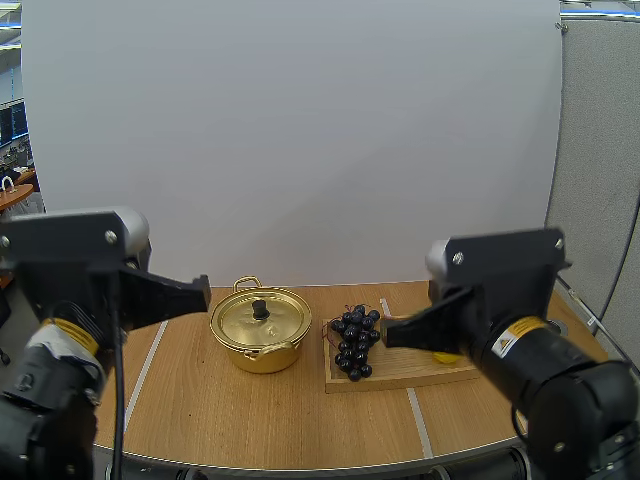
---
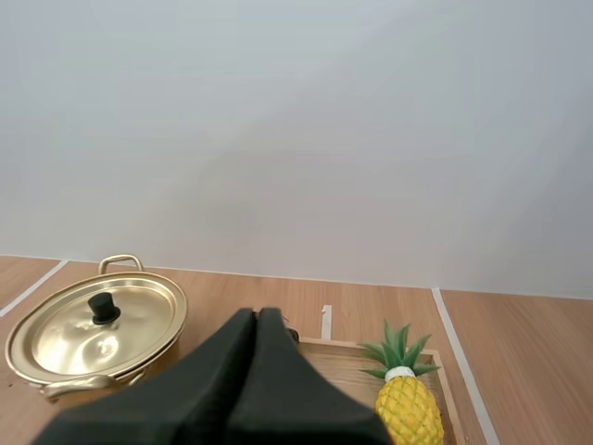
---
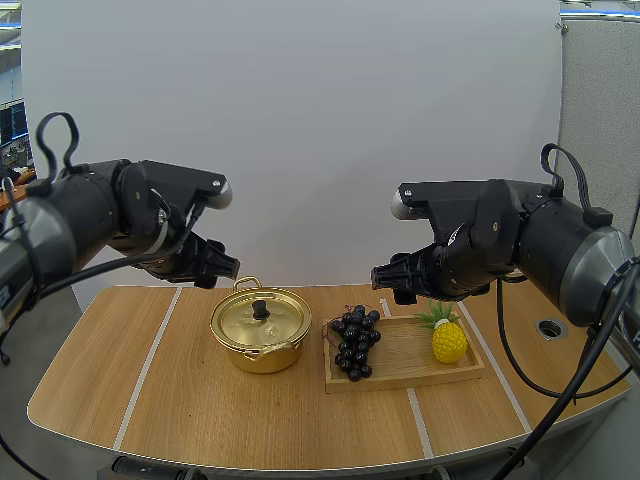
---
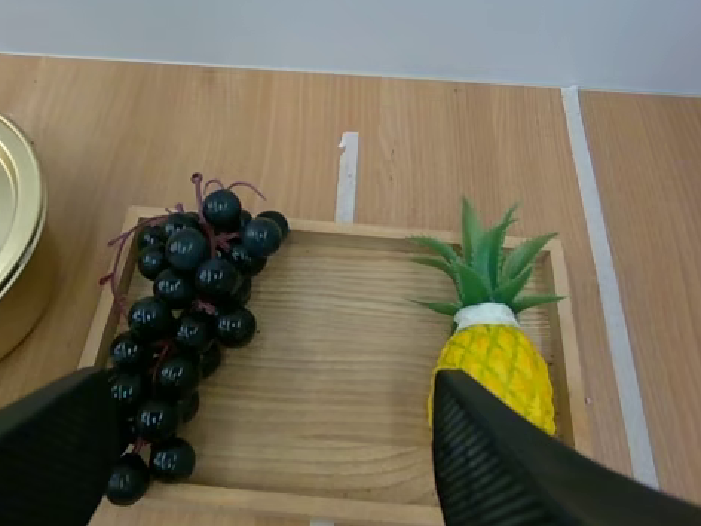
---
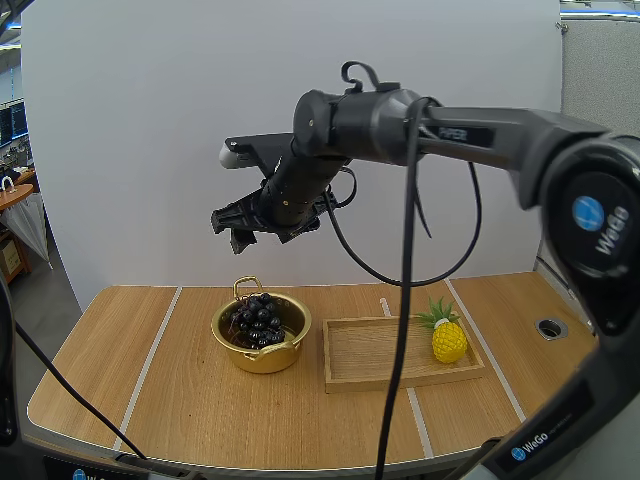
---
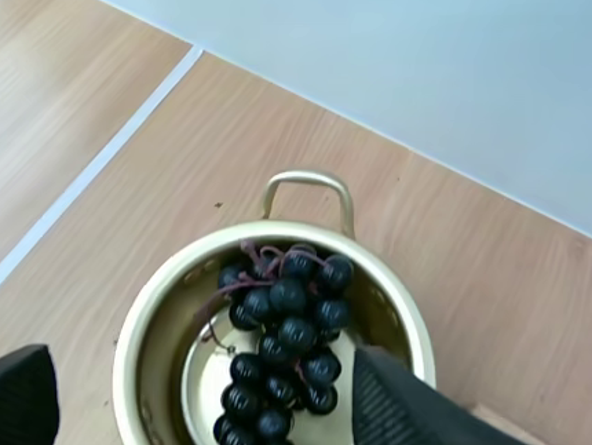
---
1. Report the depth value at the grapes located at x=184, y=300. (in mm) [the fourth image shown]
284 mm.
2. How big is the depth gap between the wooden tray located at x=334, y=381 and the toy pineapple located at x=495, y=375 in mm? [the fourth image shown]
57 mm.
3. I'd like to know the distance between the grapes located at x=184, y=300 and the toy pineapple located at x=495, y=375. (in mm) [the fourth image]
151 mm.
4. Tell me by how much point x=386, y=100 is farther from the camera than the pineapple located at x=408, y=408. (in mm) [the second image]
129 mm.
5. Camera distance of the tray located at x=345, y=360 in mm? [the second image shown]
417 mm.
